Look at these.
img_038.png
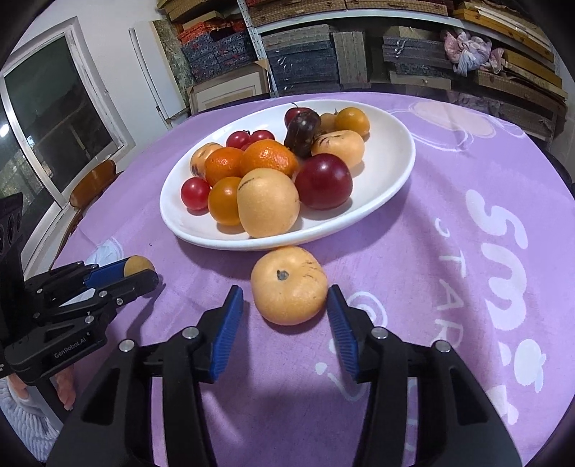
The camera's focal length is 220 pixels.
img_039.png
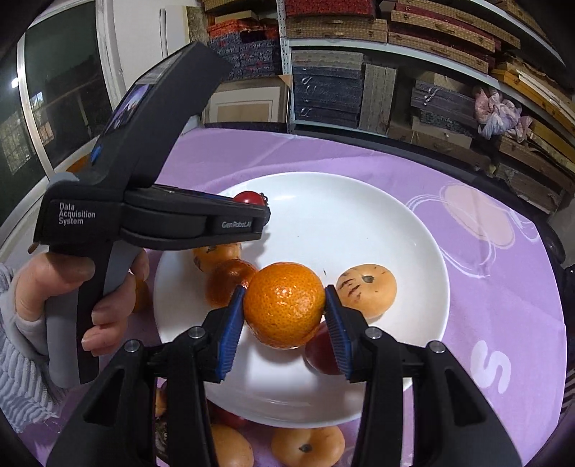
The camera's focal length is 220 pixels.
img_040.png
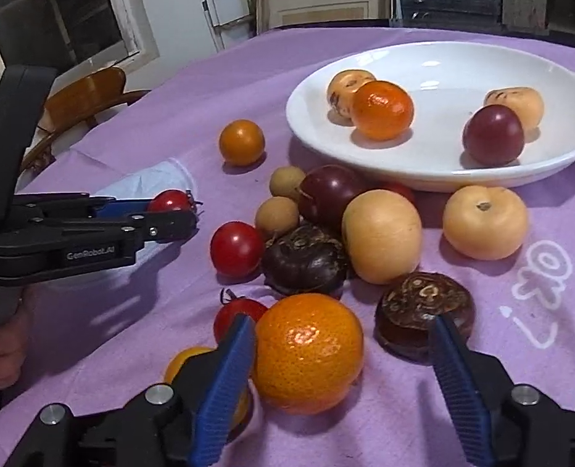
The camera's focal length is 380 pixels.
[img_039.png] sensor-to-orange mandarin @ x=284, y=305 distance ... 0.10 m.
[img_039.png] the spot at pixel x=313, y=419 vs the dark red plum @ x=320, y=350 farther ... The dark red plum @ x=320, y=350.
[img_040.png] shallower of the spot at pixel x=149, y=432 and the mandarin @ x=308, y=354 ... The spot at pixel x=149, y=432.
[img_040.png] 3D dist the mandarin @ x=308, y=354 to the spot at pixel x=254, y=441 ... 0.06 m.
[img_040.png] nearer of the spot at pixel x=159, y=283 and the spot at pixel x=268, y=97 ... The spot at pixel x=159, y=283.
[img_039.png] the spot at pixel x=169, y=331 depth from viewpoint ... 0.14 m.
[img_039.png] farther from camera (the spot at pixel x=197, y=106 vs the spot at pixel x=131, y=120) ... The spot at pixel x=197, y=106.
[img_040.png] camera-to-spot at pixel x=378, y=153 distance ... 0.26 m.
